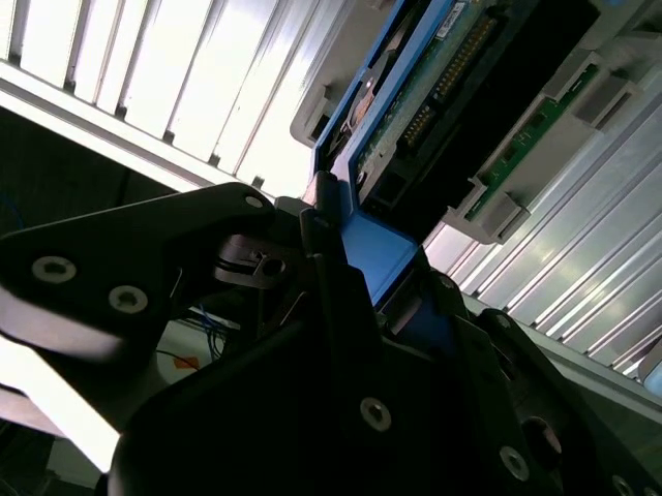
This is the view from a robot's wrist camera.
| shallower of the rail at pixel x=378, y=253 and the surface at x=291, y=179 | rail at pixel x=378, y=253 |
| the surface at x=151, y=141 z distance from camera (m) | 0.331 |
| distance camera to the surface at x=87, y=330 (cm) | 6.4 |
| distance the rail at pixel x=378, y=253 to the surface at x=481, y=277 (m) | 0.292 |
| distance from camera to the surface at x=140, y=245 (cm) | 8.2 |
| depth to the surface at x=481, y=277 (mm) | 395 |
